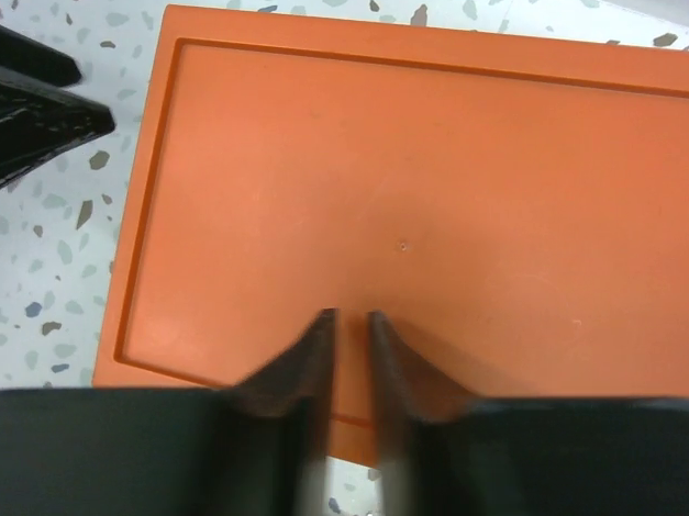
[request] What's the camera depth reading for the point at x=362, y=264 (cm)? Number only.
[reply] 15.8
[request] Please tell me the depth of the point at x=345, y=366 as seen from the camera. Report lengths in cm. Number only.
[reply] 15.8
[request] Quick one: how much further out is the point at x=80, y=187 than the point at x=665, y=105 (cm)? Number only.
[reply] 21.4
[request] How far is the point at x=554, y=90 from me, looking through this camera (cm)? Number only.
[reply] 14.9
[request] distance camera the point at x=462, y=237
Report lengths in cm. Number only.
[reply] 15.1
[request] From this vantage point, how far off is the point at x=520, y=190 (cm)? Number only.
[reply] 14.9
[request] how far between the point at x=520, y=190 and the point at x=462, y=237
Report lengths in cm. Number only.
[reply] 2.6
